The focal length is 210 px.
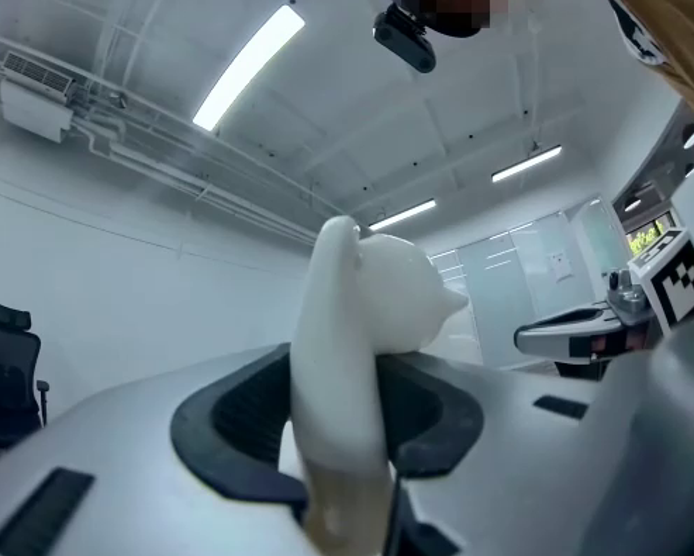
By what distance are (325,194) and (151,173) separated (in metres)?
3.075

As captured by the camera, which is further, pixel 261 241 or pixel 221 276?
pixel 261 241

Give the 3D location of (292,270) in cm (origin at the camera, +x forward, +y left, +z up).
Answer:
(361.3, 94.9, 11.1)

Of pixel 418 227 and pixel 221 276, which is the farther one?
pixel 418 227

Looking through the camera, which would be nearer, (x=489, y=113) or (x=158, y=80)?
(x=158, y=80)

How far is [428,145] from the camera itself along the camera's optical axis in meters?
3.045

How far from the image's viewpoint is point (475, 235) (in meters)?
3.919

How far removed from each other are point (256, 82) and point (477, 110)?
313.7 cm

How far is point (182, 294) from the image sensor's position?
199.5 cm

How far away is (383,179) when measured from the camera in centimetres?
379.1

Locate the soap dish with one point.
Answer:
(359, 324)

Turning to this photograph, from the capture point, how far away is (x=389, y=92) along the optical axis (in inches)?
81.07

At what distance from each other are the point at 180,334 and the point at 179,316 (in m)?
0.201

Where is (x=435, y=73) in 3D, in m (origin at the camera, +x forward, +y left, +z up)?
(1.832, -1.178, 2.427)

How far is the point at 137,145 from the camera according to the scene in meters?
1.417

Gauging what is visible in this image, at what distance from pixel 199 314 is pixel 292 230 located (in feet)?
5.905

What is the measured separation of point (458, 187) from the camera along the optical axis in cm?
407.2

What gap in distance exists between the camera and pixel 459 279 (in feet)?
13.194
